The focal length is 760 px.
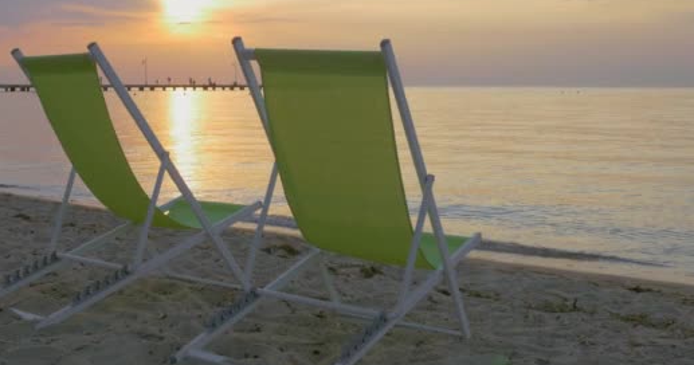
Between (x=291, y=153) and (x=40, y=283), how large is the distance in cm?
201

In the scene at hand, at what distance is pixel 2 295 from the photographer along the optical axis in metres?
3.50

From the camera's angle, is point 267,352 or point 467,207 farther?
point 467,207

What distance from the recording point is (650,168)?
47.5ft

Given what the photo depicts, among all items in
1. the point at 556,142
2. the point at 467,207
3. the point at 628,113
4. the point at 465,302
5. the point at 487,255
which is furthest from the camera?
the point at 628,113

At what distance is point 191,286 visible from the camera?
4117 millimetres

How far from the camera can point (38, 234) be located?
227 inches

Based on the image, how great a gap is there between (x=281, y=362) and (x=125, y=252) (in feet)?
8.45

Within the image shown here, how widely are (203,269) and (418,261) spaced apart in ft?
7.21

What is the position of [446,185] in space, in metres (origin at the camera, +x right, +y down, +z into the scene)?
(1.54, 0.05, 11.86)

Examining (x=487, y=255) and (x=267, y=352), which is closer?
(x=267, y=352)

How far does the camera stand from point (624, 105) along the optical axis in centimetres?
5357

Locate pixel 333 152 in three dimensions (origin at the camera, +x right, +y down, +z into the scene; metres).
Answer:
(-0.05, -0.11, 2.72)

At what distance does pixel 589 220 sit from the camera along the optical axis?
879cm

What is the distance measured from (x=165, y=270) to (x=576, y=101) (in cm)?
6828

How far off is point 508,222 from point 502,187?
3.09 metres

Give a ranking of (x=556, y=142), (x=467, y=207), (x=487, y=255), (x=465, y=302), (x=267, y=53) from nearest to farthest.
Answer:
(x=267, y=53) < (x=465, y=302) < (x=487, y=255) < (x=467, y=207) < (x=556, y=142)

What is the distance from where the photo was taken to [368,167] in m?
2.66

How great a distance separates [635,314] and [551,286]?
723 mm

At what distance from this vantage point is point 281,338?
10.6 ft

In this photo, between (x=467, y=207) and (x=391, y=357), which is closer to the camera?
(x=391, y=357)

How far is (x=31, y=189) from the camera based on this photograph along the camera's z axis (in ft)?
37.7

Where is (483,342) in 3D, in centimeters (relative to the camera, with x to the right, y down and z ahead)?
(58, 68, 326)
